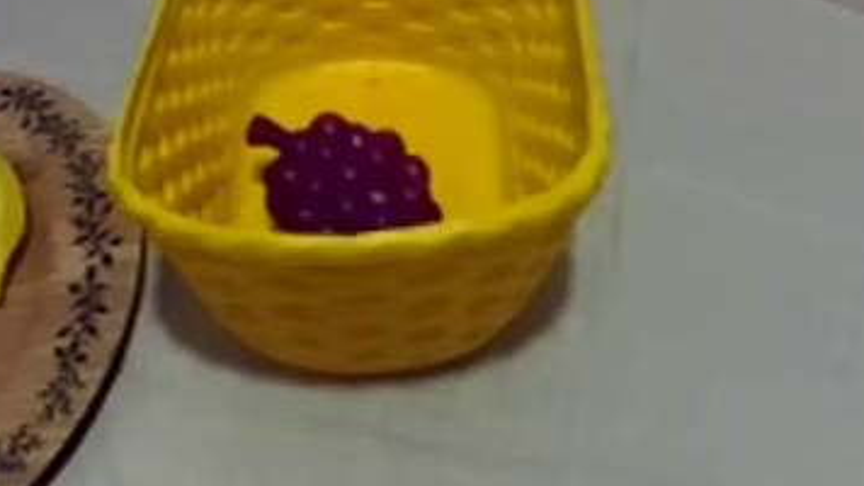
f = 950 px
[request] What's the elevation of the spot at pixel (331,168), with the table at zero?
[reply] It's 33 mm up.
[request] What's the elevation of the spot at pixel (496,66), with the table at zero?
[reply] Its height is 26 mm.
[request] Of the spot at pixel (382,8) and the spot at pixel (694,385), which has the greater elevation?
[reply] It's the spot at pixel (382,8).
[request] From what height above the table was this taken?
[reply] It's 337 mm up.
